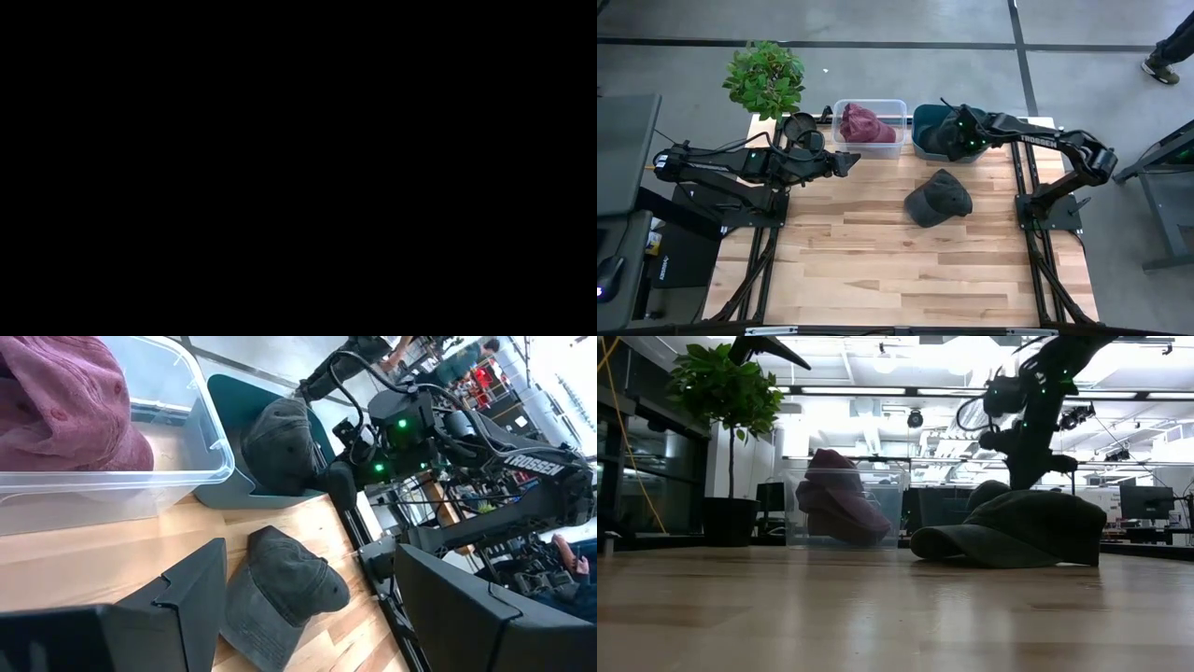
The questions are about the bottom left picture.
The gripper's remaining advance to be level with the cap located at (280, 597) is 27 cm.
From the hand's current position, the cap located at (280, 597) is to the left.
